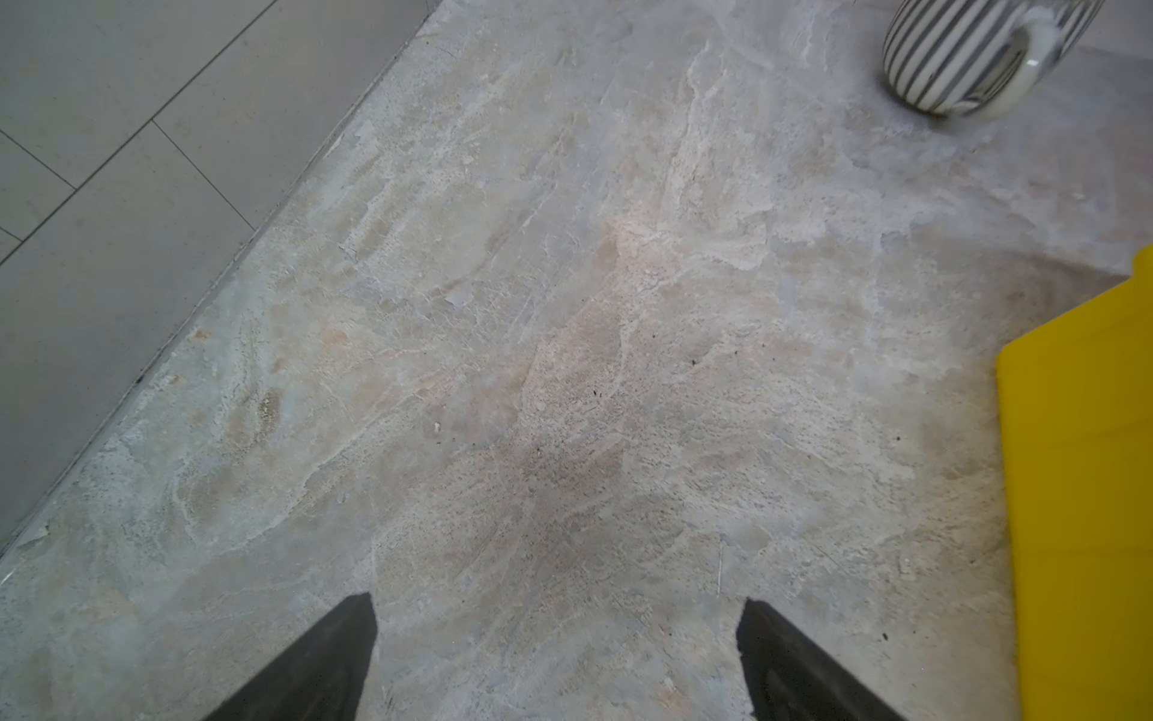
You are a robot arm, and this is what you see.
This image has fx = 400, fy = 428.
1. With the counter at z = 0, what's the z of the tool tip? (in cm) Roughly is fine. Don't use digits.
ten centimetres
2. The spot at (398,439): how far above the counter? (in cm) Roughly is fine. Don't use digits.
zero centimetres
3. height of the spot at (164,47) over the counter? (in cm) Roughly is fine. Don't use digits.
seven centimetres
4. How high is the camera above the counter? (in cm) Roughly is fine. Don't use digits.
twenty-one centimetres
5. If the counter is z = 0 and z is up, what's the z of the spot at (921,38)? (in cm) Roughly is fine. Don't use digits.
four centimetres
